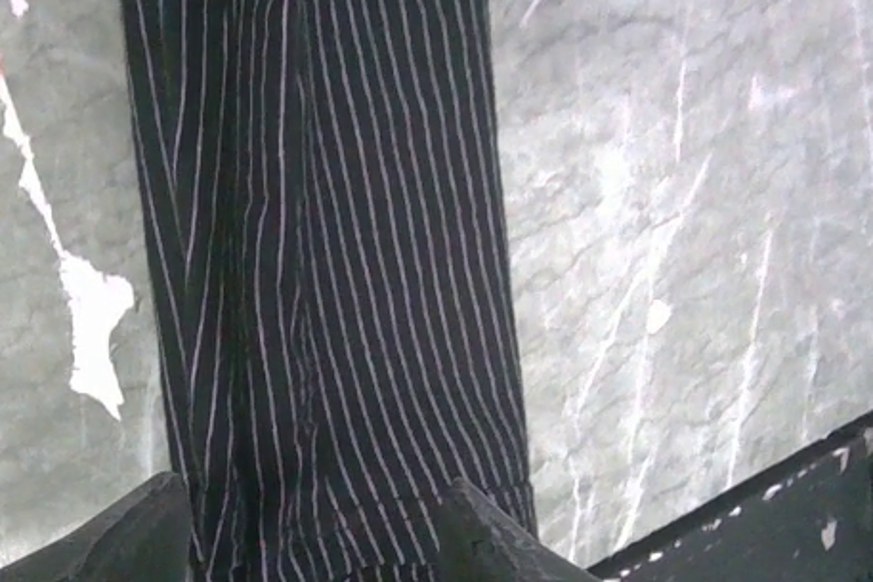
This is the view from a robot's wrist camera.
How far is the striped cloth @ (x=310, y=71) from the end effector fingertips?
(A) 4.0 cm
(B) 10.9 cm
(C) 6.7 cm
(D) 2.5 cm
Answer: (B) 10.9 cm
